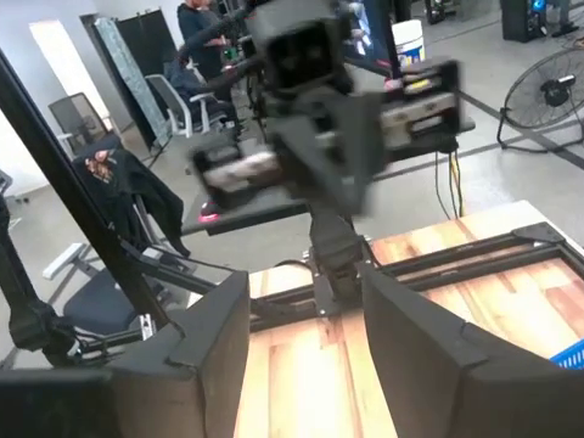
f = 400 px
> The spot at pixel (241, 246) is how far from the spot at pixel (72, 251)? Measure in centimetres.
approx. 108.7 cm
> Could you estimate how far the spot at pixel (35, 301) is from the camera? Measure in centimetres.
approx. 73.9 cm
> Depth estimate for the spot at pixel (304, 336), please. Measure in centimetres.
approx. 71.6 cm
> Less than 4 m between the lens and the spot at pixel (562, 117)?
yes
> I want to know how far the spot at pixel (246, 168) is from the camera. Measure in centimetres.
approx. 27.7 cm
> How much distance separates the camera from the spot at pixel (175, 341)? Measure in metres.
approx. 0.064 m
